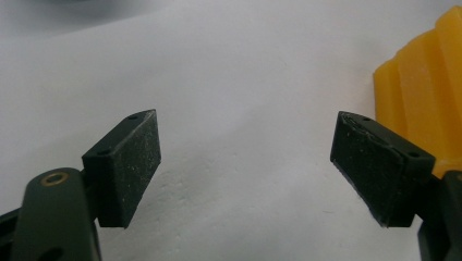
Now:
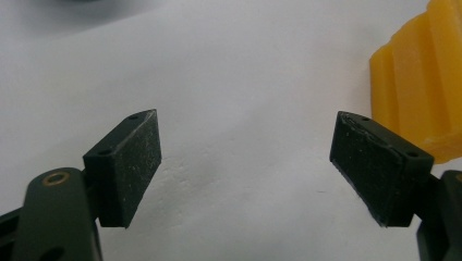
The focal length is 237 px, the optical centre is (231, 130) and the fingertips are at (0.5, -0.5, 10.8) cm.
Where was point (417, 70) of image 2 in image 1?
[427, 88]
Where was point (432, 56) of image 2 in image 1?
[443, 74]
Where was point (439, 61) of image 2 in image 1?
[452, 80]
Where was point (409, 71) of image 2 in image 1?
[418, 89]
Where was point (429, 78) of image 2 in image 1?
[441, 97]
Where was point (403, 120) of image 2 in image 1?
[413, 137]
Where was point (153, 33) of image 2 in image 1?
[153, 35]
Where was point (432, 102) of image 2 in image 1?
[445, 122]
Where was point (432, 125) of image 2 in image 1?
[446, 146]
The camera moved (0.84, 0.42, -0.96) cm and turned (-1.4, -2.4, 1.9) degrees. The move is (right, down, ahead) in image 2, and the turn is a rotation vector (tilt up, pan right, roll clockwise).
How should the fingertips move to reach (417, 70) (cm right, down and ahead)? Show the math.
Same point in image 1: (427, 88)
Lens distortion: small
Without the rotation = (427, 88) rotated by (1.4, 2.4, -1.9) degrees = (444, 73)
Disparity in x = 444 - 417 = 27 px
Pixels from centre = 444 - 231 = 213 px
Depth = (focal length * move right - pixels from centre * move ahead) / disparity = (237 * 0.84 - 213 * (-0.96)) / 27 = (199.08 - (-204.48)) / 27 = 403.56 / 27 = 14.9 cm
Right of the camera ~ 11.9 cm
Down from the camera ~ -3.9 cm
From the fingertips = (right, down, depth) - fingertips = (11.9, -3.9, 14.9) - (0.5, -0.5, 10.8) = (11.4, -3.4, 4.1) cm
Would the fingertips close on that exact spot? no
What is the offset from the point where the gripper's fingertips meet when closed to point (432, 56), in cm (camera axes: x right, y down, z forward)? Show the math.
Same point in image 1: (443, 74)
Lens distortion: small
Without the rotation = (443, 74) rotated by (1.4, 2.4, -1.9) degrees = (461, 58)
Disparity in x = 461 - 432 = 29 px
Pixels from centre = 461 - 231 = 230 px
Depth = (focal length * move right - pixels from centre * move ahead) / disparity = (237 * 0.84 - 230 * (-0.96)) / 29 = (199.08 - (-220.8)) / 29 = 419.88 / 29 = 14.5 cm
Right of the camera = (x - centre x) * depth / focal length = (432 - 231) * 14.5 / 237 = 12.3 cm
Down from the camera = (y - centre y) * depth / focal length = (56 - 130) * 14.5 / 237 = -4.5 cm
From the fingertips = (right, down, depth) - fingertips = (12.3, -4.5, 14.5) - (0.5, -0.5, 10.8) = (11.8, -4.0, 3.7) cm
Would the fingertips close on that exact spot? no
